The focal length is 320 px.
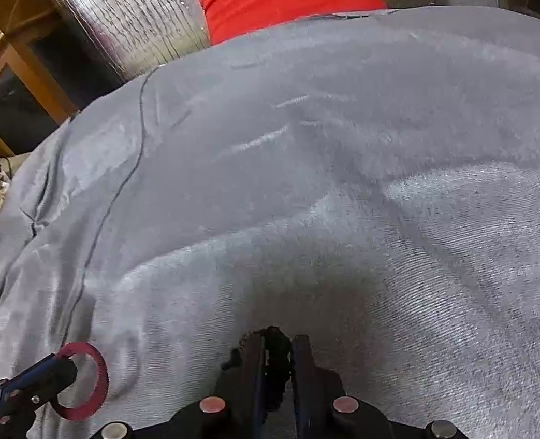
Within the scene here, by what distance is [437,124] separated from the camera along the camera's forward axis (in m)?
0.214

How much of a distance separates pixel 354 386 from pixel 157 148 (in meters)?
0.413

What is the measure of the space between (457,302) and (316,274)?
0.078 meters

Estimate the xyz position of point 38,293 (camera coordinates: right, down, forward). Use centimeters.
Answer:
(-29.4, 8.3, 31.7)

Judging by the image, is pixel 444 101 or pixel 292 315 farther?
pixel 444 101

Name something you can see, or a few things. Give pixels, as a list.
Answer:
- black beaded bracelet (276,340)

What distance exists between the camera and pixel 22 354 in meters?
0.253

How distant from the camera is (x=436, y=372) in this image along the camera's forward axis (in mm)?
111

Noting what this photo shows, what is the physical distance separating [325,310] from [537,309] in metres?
0.110

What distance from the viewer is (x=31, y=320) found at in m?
0.290

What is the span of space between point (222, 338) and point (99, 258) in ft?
0.689

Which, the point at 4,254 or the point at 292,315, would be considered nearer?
the point at 292,315

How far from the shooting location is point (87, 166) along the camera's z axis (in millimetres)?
523

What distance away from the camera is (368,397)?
118 mm

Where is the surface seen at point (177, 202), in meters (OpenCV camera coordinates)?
(-0.089, -0.018, 0.298)

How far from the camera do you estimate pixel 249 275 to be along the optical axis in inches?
7.66

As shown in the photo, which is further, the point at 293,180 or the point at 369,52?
the point at 369,52

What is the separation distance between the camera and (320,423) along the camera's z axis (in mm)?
69
